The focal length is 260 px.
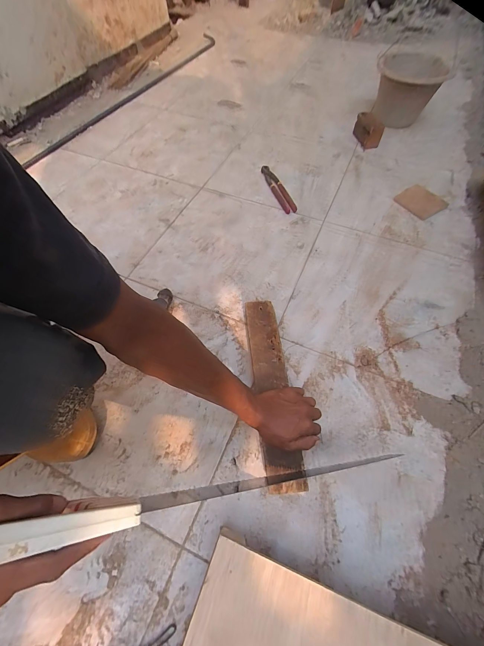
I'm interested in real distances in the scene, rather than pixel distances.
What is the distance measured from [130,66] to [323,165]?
115.2cm

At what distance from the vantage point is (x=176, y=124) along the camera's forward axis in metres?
1.10

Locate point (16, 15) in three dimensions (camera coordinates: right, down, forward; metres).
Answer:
(-0.776, -1.057, 0.909)

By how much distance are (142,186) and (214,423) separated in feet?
2.60

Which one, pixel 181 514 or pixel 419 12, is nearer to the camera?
pixel 181 514

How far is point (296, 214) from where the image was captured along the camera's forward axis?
0.79 meters

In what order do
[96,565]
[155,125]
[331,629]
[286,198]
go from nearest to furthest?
[331,629], [96,565], [286,198], [155,125]

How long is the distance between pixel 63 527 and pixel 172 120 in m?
1.35

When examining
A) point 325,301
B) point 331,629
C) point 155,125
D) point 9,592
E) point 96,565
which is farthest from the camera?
point 155,125

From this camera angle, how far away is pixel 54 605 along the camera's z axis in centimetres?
37.9

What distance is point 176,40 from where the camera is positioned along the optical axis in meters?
1.61

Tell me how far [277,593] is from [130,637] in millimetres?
221

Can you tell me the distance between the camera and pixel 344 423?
496 millimetres

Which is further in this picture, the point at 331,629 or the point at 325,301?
the point at 325,301

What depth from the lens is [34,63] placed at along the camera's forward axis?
3.292ft

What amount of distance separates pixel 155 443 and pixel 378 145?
1146mm

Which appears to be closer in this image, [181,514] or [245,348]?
[181,514]

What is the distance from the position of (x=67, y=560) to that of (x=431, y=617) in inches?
18.99

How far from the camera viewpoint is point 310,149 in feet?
3.29

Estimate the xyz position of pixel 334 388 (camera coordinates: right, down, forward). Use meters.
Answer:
(0.184, 0.131, 0.528)

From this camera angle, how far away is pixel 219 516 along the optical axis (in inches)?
16.90

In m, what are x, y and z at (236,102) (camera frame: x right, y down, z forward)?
(-0.023, -0.958, 1.148)

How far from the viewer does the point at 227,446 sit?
1.572 ft
